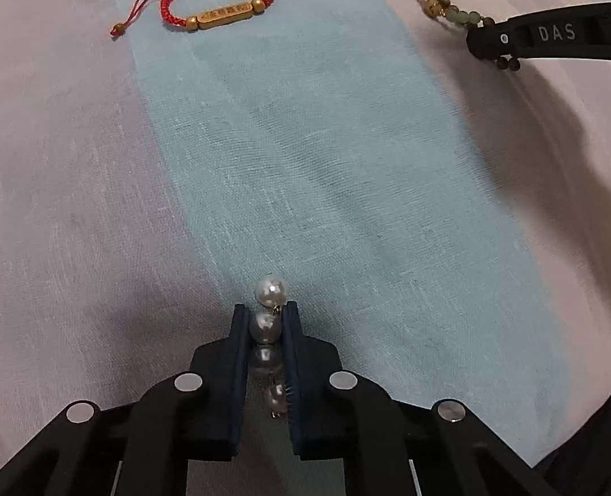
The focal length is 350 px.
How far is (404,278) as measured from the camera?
0.129 metres

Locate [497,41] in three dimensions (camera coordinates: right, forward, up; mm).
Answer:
(108, 145, 109)

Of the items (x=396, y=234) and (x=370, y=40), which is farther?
(x=370, y=40)

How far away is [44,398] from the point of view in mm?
94

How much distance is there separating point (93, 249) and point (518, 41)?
218 millimetres

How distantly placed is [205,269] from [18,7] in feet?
0.812

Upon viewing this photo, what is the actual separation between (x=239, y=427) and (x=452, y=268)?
0.102m

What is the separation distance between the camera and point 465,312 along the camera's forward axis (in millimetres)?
130

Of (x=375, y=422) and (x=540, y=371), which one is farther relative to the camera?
(x=540, y=371)

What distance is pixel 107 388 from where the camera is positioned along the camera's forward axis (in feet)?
0.327

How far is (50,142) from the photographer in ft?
0.384

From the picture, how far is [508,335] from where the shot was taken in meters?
0.130

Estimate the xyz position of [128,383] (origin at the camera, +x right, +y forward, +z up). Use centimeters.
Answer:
(-5.9, 10.2, -4.7)

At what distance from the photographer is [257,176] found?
12.9 cm

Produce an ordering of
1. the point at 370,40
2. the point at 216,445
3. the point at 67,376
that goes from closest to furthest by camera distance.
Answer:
the point at 216,445 < the point at 67,376 < the point at 370,40

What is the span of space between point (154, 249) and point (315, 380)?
7.2 cm

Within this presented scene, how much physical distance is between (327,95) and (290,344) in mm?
106

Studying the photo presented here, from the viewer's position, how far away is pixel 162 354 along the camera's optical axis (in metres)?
0.107

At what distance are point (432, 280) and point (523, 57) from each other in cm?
13.0

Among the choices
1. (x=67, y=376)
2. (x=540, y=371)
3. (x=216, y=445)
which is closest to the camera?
(x=216, y=445)

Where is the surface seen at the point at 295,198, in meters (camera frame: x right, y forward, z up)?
(-0.004, 0.130, 0.018)

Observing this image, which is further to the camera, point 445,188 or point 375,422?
point 445,188

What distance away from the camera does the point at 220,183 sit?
0.126 metres
